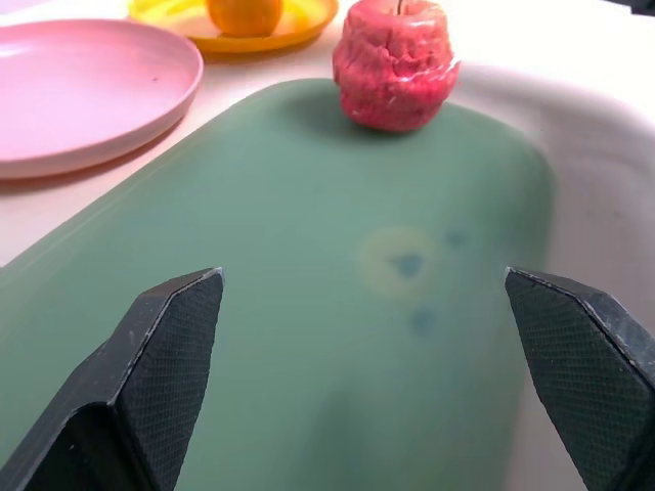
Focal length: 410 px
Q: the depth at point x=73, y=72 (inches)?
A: Roughly 12.1 in.
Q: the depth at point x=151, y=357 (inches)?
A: Roughly 2.6 in.
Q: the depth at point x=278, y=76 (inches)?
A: Roughly 12.6 in.
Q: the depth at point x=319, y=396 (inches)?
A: Roughly 5.5 in.
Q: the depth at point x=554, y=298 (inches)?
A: Roughly 3.2 in.
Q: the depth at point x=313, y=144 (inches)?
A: Roughly 9.9 in.
